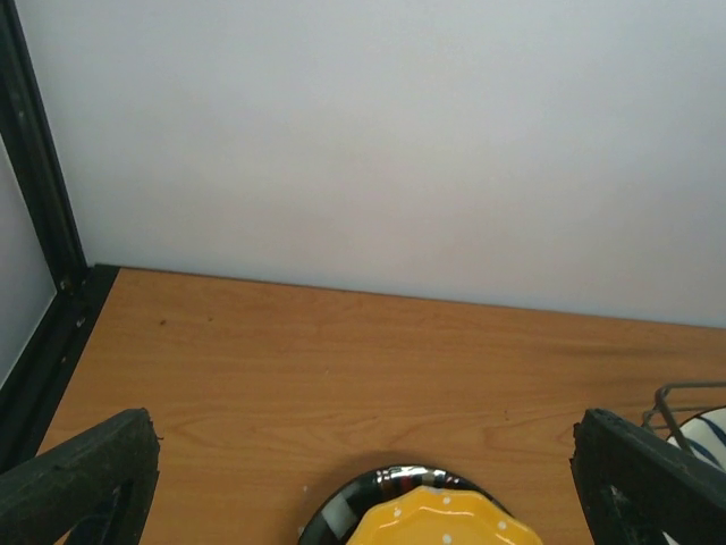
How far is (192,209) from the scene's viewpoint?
49.9cm

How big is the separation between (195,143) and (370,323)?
28.4 cm

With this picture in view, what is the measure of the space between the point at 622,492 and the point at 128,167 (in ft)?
1.645

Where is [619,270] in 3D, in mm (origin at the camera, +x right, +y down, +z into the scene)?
(363, -4, 613)

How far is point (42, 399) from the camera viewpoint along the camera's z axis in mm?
420

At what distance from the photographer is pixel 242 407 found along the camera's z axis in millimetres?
437

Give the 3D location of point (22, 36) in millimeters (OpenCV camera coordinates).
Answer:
(-280, -196, 365)

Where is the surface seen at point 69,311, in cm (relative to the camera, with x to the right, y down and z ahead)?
(-33.0, 4.3, 50.1)

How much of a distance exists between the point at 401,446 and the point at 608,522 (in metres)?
0.386

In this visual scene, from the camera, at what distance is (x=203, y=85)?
40.8 centimetres

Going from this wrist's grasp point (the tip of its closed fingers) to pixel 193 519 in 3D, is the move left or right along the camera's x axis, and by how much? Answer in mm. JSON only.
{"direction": "left", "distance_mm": 136}

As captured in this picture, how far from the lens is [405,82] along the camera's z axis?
41.7 centimetres

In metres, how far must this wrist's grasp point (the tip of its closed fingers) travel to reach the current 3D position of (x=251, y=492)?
0.339

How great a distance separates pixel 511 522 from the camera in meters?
0.373

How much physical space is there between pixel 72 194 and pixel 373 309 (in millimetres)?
369

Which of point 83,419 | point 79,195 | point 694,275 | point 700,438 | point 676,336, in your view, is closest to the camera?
point 83,419

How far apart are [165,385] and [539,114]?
463 millimetres

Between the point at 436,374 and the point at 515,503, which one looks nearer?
the point at 515,503

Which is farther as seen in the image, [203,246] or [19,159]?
[203,246]

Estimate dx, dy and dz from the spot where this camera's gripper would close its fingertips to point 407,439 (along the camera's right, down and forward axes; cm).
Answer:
(4.8, 13.5, 35.7)

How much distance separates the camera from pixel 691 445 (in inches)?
16.66

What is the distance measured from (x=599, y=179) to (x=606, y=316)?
0.258 meters

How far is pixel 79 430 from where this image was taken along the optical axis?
1.267ft

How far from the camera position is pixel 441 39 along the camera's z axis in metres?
0.393

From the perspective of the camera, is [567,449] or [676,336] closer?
[567,449]

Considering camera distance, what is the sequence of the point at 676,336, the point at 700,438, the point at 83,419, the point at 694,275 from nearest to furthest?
the point at 83,419 < the point at 700,438 < the point at 694,275 < the point at 676,336

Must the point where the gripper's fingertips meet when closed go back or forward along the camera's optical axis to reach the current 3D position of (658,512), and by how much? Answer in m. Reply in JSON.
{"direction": "back", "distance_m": 0.027}
